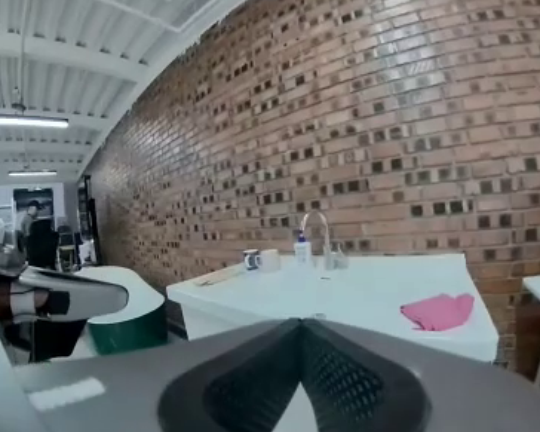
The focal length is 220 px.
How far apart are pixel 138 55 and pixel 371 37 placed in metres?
2.41

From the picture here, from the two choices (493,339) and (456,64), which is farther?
(456,64)

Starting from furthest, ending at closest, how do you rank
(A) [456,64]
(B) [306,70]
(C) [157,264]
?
1. (C) [157,264]
2. (B) [306,70]
3. (A) [456,64]

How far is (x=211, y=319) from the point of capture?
757mm

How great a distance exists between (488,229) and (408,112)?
1.767 ft

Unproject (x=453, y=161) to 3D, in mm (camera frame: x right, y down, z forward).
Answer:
(655, -197, 632)

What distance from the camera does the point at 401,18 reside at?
0.65m

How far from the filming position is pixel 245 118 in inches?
47.05

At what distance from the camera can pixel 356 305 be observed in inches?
21.94

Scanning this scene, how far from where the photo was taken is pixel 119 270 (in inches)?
79.66

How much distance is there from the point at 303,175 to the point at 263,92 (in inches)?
20.52

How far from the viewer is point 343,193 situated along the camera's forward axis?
2.969 feet

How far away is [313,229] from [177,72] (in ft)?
5.56

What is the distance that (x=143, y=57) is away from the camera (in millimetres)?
1999

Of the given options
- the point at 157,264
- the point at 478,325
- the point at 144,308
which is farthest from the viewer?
the point at 157,264

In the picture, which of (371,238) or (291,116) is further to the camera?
(291,116)

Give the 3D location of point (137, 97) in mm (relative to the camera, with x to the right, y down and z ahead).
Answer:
(-1464, -1243, 2114)

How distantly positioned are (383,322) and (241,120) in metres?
1.18

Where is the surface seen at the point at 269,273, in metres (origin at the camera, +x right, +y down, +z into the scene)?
(-0.006, 0.263, 1.008)

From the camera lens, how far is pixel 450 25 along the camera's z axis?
1.769 ft

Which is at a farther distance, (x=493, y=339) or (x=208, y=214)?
(x=208, y=214)

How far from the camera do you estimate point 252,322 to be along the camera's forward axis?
575 millimetres

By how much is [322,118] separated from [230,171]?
0.62 metres
